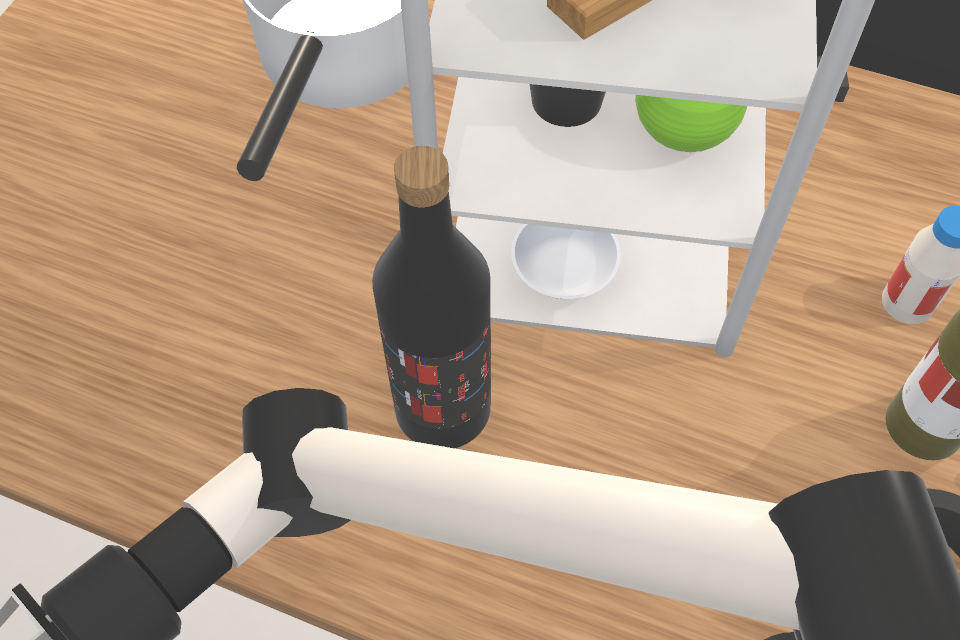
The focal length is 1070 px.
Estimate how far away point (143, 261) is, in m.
0.923
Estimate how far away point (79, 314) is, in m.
0.897
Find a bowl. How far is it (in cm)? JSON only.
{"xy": [565, 260], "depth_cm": 90.7}
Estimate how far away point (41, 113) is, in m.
1.009
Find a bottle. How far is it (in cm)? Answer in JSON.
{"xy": [434, 310], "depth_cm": 66.2}
